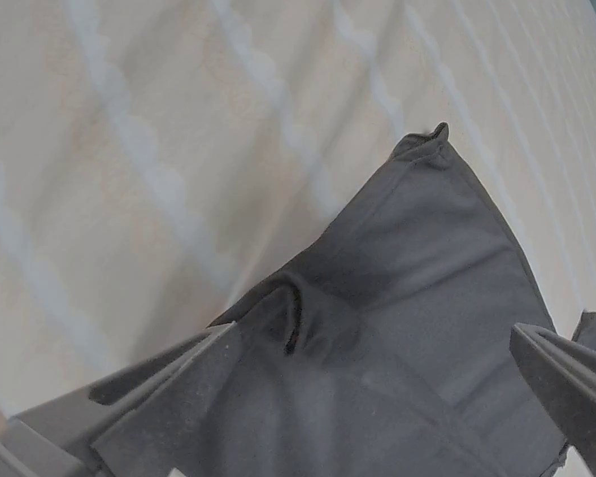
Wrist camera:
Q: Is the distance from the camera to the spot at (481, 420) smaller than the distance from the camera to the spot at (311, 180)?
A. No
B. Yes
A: A
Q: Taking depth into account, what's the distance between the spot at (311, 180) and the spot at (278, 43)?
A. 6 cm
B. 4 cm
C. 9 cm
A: C
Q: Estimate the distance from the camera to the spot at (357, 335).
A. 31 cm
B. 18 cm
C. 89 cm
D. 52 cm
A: B
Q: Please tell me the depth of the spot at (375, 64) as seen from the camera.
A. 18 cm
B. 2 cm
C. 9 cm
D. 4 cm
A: A
